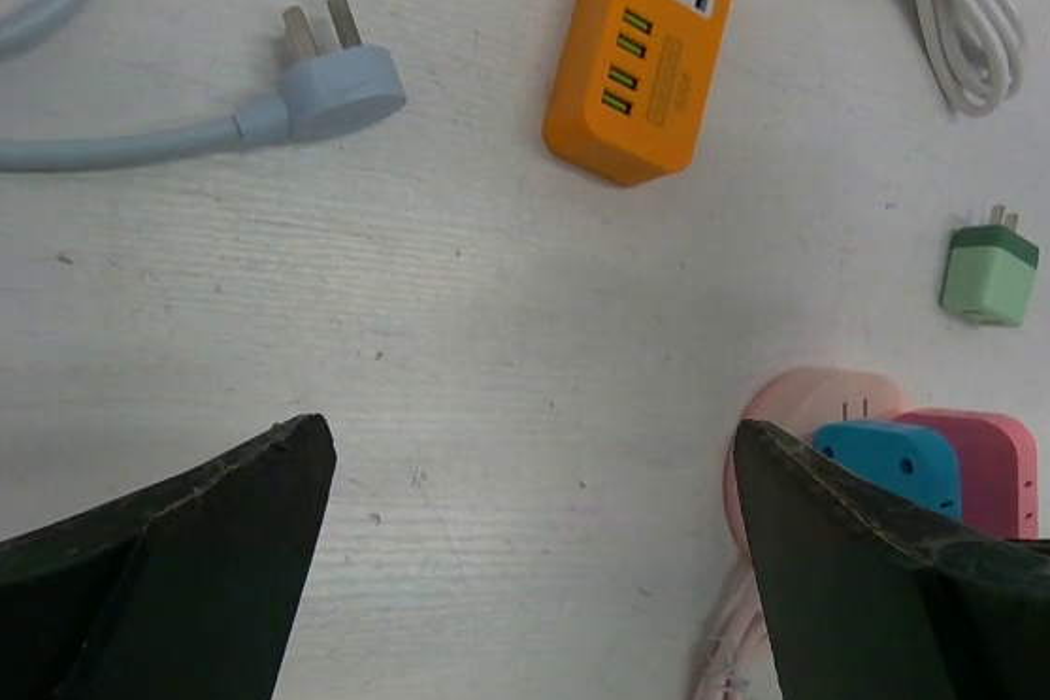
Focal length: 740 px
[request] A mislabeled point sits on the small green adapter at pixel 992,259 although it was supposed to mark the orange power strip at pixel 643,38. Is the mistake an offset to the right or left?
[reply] Right.
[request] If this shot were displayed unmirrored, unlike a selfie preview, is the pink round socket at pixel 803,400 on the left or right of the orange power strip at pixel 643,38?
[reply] Right.
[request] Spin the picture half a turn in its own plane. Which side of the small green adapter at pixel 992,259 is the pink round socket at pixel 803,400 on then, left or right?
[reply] Right.
